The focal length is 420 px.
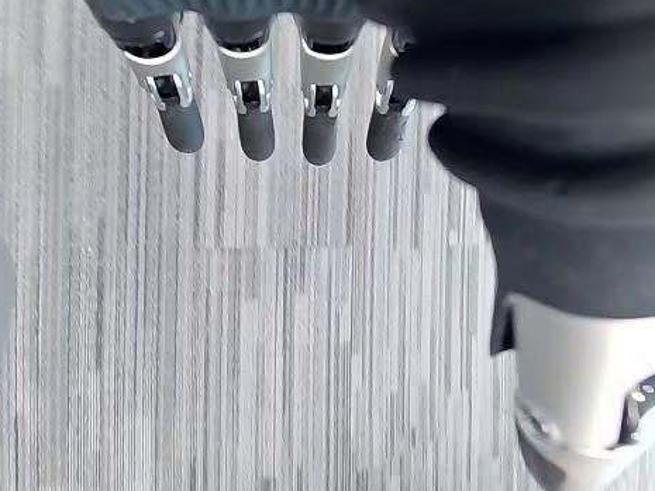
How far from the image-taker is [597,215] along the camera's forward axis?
0.067m

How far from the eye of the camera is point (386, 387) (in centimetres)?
94.8

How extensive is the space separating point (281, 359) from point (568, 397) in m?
0.700

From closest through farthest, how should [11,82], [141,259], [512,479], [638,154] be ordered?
[638,154], [11,82], [141,259], [512,479]

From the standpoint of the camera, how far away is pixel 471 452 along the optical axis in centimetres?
117.0

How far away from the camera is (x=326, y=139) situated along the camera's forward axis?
159 millimetres

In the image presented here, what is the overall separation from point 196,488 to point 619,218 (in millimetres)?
775

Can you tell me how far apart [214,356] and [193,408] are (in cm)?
8.4

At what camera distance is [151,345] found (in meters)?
0.625

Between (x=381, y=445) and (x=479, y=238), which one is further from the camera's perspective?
(x=479, y=238)

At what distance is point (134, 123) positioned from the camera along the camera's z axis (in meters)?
0.586

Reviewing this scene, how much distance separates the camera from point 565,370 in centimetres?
10.0

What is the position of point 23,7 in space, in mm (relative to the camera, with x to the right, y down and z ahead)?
(-373, -292, 494)

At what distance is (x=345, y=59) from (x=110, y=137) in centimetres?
55.0

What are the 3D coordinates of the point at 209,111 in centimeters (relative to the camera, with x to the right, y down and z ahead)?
(-18.6, -21.2, 65.3)

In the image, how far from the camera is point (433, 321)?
1036mm

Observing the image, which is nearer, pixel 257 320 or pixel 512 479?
pixel 257 320

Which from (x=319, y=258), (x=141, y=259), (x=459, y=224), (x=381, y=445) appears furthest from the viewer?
(x=459, y=224)

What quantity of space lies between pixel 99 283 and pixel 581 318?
60.9 cm

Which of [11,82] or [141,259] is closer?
[11,82]

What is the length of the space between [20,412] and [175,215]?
318 millimetres

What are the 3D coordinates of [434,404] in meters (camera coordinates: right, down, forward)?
(0.258, 0.382, 1.055)

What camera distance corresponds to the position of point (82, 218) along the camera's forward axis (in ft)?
1.817
